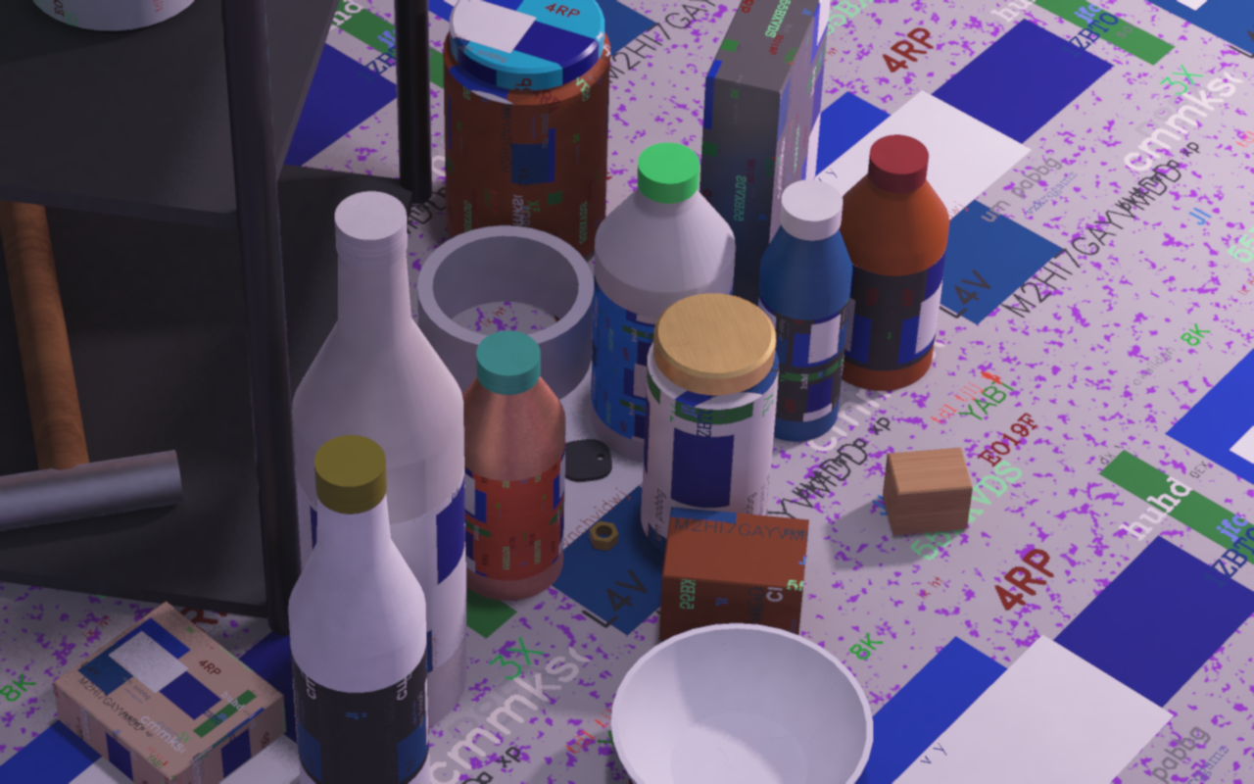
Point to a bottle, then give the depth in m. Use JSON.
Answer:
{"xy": [358, 633], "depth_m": 1.474}

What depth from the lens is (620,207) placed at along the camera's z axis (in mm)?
1682

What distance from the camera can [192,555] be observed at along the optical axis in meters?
1.690

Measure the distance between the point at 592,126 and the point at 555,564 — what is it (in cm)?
24.6

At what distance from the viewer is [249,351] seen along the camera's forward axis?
5.033 ft

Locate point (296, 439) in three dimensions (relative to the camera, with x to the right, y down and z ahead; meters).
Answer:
(-0.147, 0.021, 1.516)

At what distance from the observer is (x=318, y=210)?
1.869 m

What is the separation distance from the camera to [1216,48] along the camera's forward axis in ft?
6.561

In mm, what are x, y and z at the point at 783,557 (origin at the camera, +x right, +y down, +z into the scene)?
(75, 80, 1647)

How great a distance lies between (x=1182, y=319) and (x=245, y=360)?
1.646ft

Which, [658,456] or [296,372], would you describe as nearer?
[658,456]

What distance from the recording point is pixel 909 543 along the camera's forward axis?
1720 millimetres

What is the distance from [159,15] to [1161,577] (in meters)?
0.568

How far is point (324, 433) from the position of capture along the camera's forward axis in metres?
1.494

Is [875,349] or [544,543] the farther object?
[875,349]

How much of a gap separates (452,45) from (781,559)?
1.086ft

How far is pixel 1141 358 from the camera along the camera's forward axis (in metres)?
1.818

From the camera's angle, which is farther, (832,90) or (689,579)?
(832,90)
